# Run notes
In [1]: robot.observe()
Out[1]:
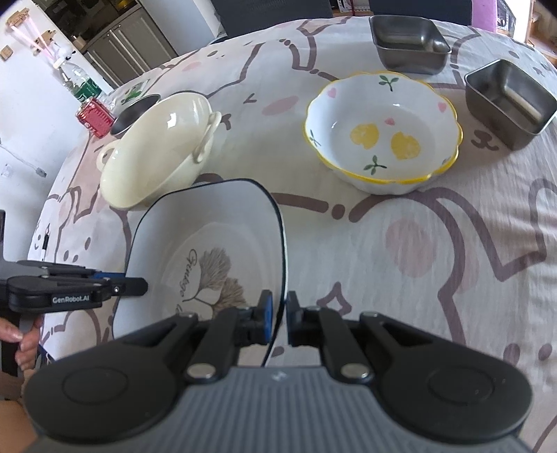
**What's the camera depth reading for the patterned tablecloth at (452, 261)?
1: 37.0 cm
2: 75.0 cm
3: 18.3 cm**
3: 18.3 cm

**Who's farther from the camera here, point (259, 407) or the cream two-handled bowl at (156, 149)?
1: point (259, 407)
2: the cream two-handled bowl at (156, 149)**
2: the cream two-handled bowl at (156, 149)

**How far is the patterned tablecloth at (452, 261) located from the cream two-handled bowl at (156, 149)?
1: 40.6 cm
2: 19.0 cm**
1: 40.6 cm

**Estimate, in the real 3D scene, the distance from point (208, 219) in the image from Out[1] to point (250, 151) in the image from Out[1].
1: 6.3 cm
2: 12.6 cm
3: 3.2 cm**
2: 12.6 cm

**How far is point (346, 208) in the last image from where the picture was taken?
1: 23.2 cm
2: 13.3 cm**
1: 23.2 cm

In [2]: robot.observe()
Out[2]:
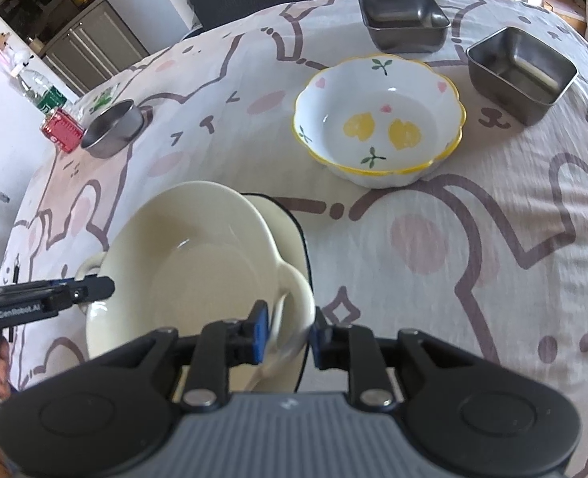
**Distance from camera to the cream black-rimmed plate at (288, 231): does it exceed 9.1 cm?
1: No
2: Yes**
2: Yes

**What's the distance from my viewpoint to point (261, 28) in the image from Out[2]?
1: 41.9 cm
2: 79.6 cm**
1: 41.9 cm

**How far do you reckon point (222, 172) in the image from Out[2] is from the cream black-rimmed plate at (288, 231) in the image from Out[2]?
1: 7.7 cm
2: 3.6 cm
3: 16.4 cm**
3: 16.4 cm

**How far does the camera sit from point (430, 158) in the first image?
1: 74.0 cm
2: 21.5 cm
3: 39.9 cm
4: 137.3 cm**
2: 21.5 cm

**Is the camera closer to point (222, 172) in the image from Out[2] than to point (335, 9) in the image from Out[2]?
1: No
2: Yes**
2: Yes

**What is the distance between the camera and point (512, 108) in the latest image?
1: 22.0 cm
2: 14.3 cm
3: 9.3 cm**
1: 22.0 cm

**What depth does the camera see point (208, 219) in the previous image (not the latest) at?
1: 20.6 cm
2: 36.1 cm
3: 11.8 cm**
1: 20.6 cm

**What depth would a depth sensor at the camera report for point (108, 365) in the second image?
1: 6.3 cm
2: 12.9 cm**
1: 6.3 cm

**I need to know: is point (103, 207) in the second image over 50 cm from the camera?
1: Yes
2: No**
2: No

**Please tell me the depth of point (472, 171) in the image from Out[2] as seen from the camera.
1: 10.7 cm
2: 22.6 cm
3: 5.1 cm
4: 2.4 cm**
2: 22.6 cm

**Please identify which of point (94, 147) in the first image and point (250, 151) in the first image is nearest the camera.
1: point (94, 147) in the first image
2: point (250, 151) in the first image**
2: point (250, 151) in the first image

